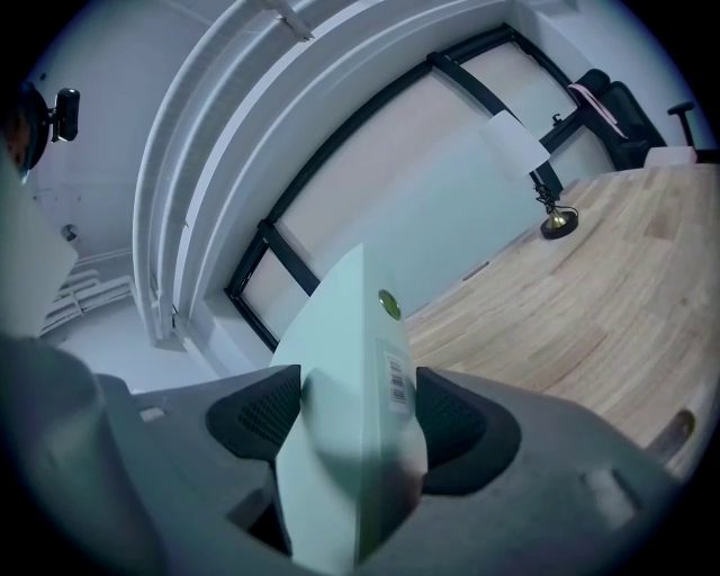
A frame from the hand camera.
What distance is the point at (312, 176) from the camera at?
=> 94.7 centimetres or so.
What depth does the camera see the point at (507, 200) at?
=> Its depth is about 68.6 centimetres.
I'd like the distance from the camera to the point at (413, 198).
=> Its depth is about 84.1 centimetres.
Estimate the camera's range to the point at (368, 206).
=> Close to 92.3 centimetres.
